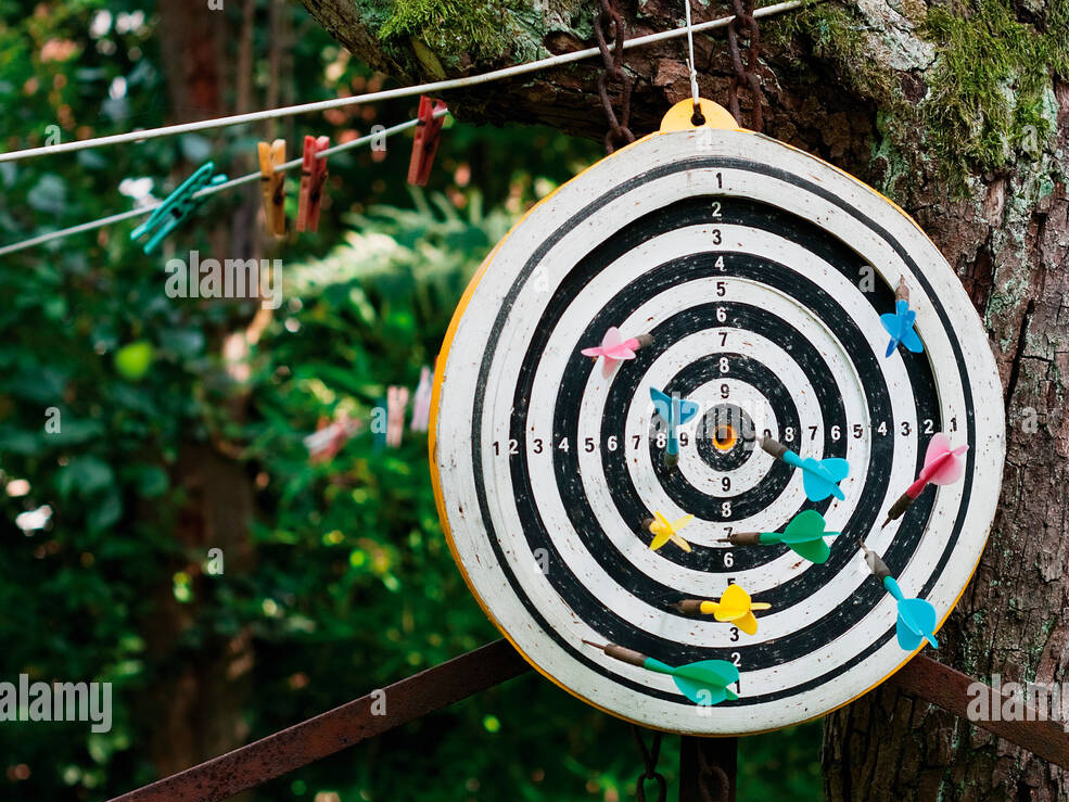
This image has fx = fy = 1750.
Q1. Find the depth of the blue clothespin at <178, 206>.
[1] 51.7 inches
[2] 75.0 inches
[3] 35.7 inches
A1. [1]

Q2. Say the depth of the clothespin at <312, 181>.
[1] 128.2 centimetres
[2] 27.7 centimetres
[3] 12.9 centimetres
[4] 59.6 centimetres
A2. [1]

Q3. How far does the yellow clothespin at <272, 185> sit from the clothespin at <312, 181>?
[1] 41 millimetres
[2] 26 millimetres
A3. [1]

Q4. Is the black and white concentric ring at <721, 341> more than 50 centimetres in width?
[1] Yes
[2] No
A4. [2]

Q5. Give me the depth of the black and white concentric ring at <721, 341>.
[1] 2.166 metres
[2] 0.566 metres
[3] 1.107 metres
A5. [3]

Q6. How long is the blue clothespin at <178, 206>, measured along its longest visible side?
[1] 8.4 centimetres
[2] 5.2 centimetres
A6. [1]

